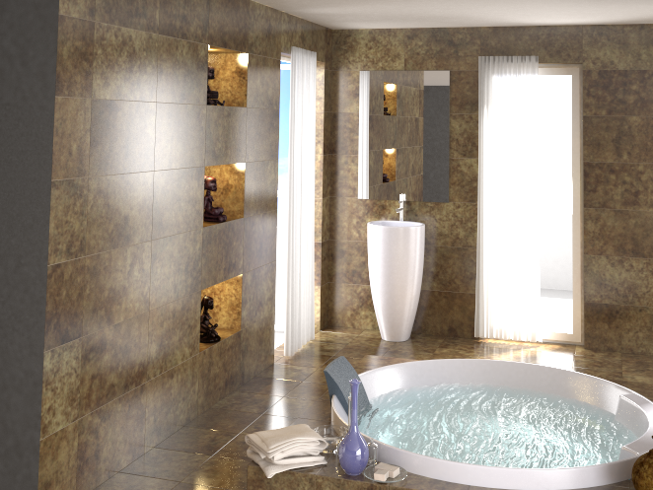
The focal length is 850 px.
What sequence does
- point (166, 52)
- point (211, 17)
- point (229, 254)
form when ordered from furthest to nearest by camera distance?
point (229, 254)
point (211, 17)
point (166, 52)

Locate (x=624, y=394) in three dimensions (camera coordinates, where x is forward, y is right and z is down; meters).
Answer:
(5.04, 1.67, 0.81)

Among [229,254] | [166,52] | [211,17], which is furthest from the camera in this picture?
[229,254]

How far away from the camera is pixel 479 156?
6.83 meters

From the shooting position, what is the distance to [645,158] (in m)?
6.48

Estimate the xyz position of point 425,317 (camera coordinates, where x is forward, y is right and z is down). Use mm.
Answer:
(7195, 805, 566)

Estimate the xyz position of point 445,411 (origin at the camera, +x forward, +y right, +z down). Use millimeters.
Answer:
(5107, 670, 907)

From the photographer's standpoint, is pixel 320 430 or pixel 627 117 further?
pixel 627 117

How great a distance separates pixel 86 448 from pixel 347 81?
3946 millimetres

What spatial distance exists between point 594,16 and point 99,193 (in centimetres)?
383

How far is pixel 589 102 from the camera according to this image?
655cm

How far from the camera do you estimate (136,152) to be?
4.30 metres

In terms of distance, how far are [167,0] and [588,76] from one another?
359cm

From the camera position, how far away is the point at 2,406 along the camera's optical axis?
3.87 metres

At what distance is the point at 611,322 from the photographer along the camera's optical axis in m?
6.74

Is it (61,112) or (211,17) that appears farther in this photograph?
(211,17)

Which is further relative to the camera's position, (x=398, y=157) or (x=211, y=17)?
(x=398, y=157)

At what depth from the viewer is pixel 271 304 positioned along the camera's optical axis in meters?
6.21

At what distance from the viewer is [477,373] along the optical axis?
5.66m

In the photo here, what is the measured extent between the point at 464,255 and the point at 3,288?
160 inches

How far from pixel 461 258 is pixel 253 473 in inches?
129

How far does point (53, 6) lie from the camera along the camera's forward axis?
3578 mm

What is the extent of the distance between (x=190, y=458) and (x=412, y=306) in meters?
2.71
